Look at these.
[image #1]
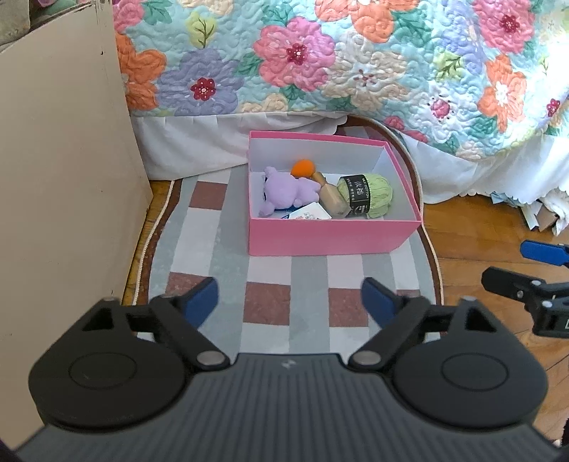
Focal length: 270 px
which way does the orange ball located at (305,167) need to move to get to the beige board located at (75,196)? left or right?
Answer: Left
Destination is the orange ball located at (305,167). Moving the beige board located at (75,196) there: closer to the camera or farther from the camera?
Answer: Farther
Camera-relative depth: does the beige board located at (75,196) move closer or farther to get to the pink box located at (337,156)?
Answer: Farther
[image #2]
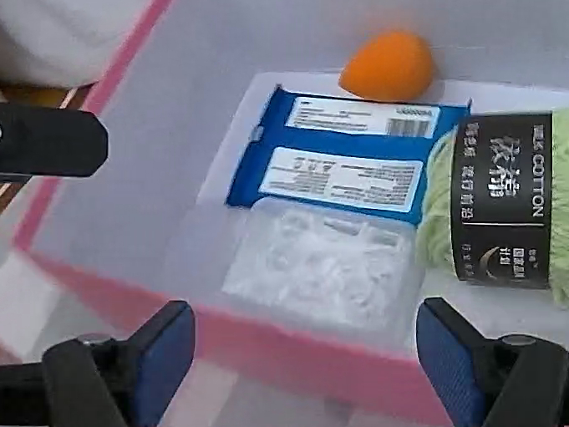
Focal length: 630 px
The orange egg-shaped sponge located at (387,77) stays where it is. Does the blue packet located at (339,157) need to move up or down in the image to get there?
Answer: Up
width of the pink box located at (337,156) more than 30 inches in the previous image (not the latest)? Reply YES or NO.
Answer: NO
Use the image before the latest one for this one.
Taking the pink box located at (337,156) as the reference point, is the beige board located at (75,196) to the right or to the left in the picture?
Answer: Left
